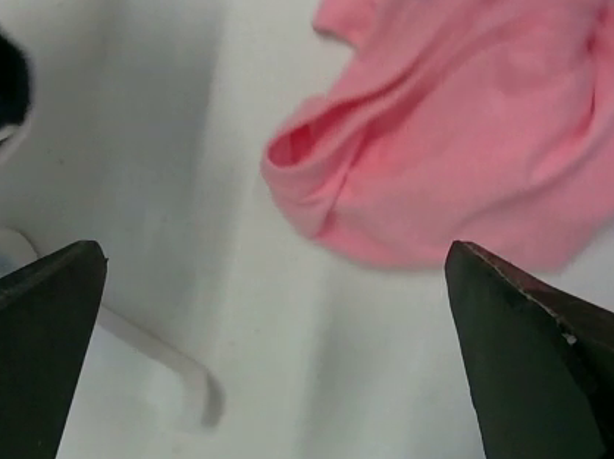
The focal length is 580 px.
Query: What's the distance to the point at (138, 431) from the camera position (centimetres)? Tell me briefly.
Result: Looking through the camera, the point at (138, 431) is about 37.9 cm away.
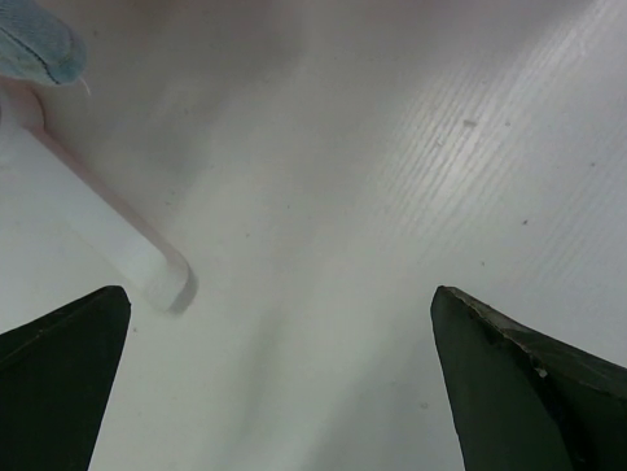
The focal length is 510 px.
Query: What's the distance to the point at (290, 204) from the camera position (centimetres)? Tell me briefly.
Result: Looking through the camera, the point at (290, 204) is about 31.3 cm away.
